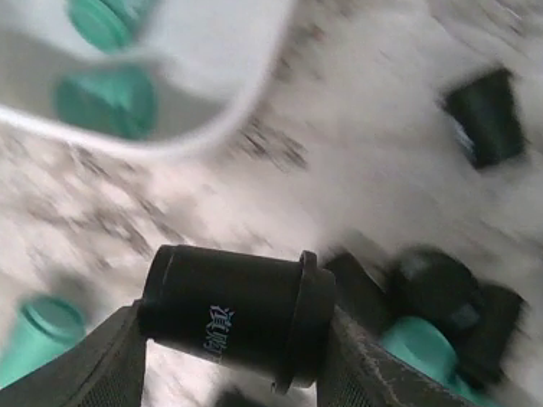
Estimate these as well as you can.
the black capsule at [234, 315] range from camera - 133 millimetres
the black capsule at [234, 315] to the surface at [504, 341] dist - 159 millimetres
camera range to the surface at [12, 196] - 290 millimetres
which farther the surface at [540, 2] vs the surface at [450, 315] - the surface at [540, 2]
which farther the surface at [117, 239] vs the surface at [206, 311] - the surface at [117, 239]
